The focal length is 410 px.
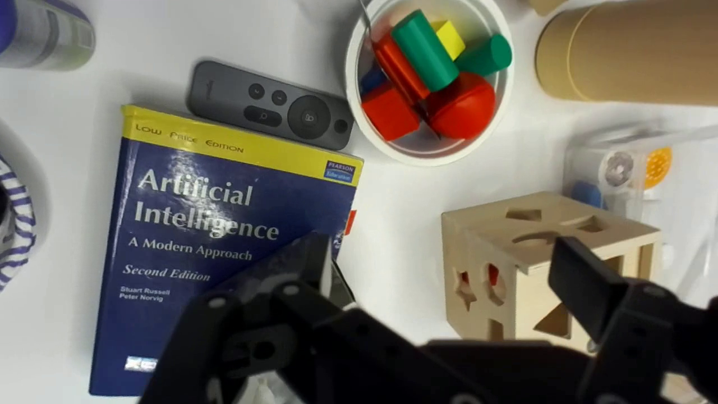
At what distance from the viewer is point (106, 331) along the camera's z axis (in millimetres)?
332

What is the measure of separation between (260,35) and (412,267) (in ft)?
0.927

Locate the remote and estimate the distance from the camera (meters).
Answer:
(269, 104), 0.358 meters

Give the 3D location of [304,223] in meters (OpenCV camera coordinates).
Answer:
(-0.049, 0.017, 0.357)

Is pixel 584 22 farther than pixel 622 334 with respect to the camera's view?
Yes

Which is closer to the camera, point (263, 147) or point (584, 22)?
point (263, 147)

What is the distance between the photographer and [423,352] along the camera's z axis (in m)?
0.083

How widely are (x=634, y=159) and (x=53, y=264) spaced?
575 millimetres

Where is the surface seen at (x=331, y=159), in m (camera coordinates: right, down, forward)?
(-0.025, -0.038, 0.348)

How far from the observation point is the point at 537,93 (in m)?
0.447

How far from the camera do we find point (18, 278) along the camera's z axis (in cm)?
34.2

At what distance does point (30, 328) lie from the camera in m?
0.358

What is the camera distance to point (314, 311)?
105mm

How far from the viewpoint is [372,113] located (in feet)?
1.102

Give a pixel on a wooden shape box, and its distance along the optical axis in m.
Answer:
(483, 236), 0.385 m

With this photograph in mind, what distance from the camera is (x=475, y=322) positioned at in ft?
1.377

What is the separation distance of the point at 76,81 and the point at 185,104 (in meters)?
0.078

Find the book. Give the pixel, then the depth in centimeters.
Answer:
(224,191), 33.0 centimeters

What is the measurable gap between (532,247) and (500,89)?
0.143m

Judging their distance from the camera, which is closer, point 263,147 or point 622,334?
point 622,334
